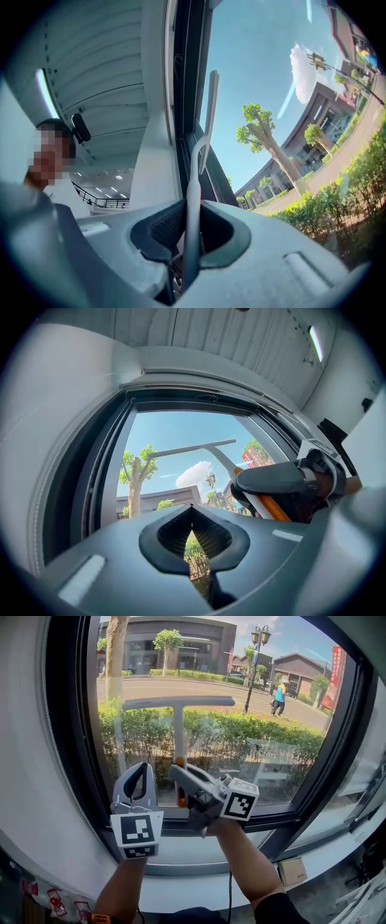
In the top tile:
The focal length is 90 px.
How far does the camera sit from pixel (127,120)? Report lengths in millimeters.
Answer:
approximately 1198 millimeters
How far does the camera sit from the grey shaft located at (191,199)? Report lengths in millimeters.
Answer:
approximately 98 millimeters
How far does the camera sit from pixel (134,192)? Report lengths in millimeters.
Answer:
approximately 336 millimeters
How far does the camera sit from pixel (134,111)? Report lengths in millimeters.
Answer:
approximately 1140 millimeters
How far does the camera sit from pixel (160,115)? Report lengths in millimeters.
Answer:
approximately 834 millimeters
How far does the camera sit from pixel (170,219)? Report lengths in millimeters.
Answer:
approximately 71 millimeters
